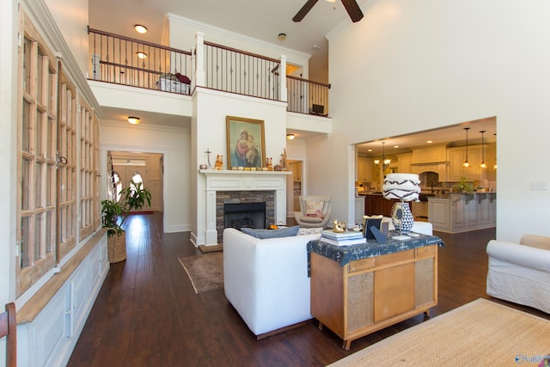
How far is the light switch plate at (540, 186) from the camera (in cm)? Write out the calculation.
Opposite edges: (529, 185), (548, 185)
Real size ≈ 24.9 cm
Apparent size = 548 − 529 = 19 px
Focal length ≈ 250 px
Depth = focal length × real size ÷ apparent size = 250 × 24.9 ÷ 19 = 327.6 cm
